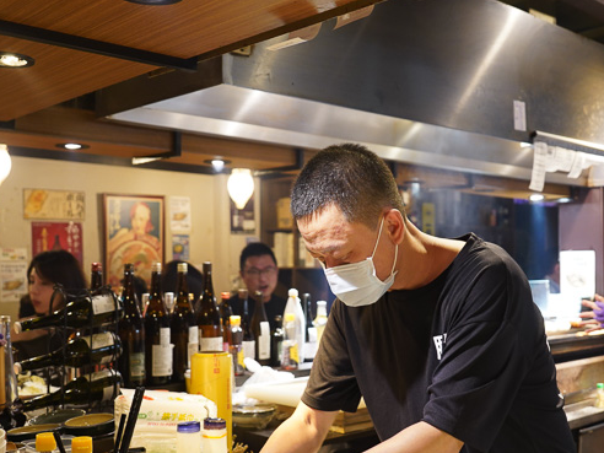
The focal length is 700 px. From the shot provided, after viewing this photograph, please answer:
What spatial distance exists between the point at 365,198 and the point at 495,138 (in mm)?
2070

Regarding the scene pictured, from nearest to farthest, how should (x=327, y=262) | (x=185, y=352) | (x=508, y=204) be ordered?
(x=327, y=262)
(x=185, y=352)
(x=508, y=204)

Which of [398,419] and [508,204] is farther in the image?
[508,204]

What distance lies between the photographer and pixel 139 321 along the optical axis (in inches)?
126

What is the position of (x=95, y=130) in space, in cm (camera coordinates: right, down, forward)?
(-89, -41, 312)

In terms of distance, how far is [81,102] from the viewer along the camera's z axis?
3044mm

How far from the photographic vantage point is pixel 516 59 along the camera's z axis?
3.88 meters

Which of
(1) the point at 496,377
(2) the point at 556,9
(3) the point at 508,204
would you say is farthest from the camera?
(3) the point at 508,204

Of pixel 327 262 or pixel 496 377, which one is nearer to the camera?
pixel 496 377

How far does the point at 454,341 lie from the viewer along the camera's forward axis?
1.65 metres

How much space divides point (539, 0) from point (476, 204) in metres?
1.53

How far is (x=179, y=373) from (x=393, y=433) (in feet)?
4.77

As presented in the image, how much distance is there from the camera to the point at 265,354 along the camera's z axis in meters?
3.85

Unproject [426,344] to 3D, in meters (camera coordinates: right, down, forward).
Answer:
(0.34, 0.32, 1.89)

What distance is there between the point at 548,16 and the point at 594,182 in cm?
145

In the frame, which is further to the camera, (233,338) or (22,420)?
(233,338)

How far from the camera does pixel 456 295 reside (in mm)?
1753

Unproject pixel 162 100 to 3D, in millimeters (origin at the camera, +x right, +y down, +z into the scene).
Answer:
(-504, -457, 2608)

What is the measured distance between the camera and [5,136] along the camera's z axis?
2.97m

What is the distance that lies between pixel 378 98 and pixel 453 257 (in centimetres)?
135

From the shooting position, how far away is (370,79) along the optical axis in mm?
3085

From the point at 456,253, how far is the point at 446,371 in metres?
0.42

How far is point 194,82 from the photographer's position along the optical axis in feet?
8.34
